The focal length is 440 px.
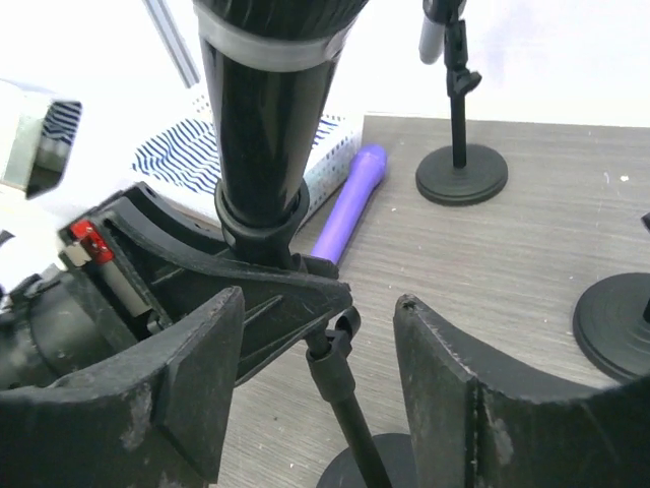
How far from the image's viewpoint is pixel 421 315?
11.7cm

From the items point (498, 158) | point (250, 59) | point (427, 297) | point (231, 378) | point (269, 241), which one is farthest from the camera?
point (498, 158)

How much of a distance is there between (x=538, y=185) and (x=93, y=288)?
1.618 ft

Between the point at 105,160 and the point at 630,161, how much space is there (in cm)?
80.9

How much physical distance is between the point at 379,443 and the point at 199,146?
1.731 ft

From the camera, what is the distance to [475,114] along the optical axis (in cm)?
65.8

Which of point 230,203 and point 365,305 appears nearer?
point 230,203

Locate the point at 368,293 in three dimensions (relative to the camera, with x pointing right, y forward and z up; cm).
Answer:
(4.7, 47.2, -5.3)

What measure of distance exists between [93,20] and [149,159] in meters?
0.275

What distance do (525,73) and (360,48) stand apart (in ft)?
0.824

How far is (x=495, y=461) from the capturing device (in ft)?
0.203

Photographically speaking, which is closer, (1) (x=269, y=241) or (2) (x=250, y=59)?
(2) (x=250, y=59)

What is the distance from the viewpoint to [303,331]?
8.62 inches

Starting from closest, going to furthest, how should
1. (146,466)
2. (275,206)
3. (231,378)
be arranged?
1. (146,466)
2. (231,378)
3. (275,206)

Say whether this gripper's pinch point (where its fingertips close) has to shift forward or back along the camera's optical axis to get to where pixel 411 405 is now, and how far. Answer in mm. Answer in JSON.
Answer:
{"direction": "back", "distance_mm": 32}

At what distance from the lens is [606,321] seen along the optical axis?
36.4 cm

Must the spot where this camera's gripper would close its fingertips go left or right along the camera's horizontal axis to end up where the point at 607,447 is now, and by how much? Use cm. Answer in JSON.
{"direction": "right", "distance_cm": 3.0}

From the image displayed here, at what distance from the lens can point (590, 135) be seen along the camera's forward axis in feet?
1.822

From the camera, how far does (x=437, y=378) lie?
9.2 cm

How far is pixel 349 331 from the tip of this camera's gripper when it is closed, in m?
0.115

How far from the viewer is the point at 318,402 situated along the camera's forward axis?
1.306 ft

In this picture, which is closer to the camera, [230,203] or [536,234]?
[230,203]

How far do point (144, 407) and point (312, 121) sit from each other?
3.59 inches

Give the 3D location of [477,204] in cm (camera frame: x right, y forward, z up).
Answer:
(18.2, 52.2, 4.6)

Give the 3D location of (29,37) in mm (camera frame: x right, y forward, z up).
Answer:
(-442, 655, 310)

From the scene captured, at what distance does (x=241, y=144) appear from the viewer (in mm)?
136

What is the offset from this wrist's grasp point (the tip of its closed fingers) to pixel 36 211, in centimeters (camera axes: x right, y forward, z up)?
(-11.4, 2.7, 3.3)
